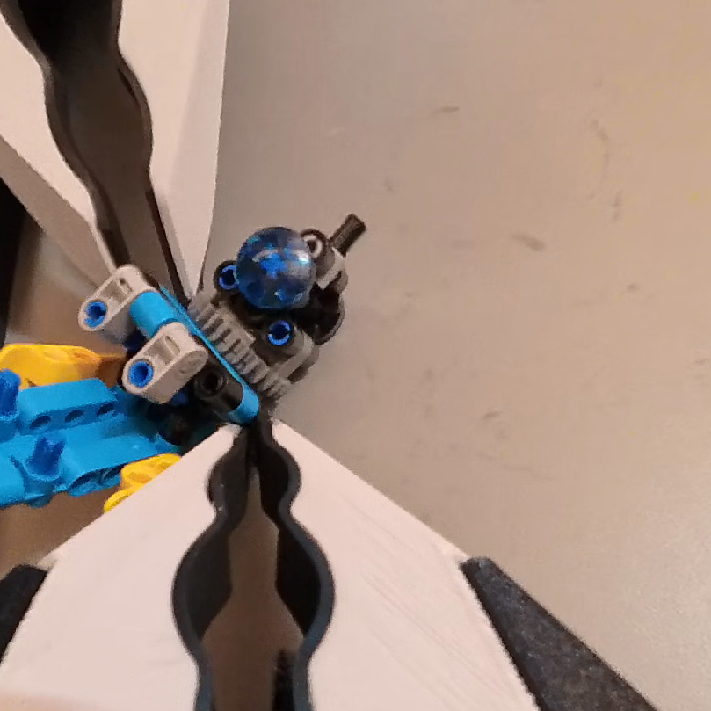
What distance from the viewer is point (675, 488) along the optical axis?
0.514 ft

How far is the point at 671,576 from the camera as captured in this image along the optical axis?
14.7 centimetres

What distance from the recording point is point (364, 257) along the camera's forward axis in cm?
19.2

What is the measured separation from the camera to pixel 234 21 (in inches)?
9.32
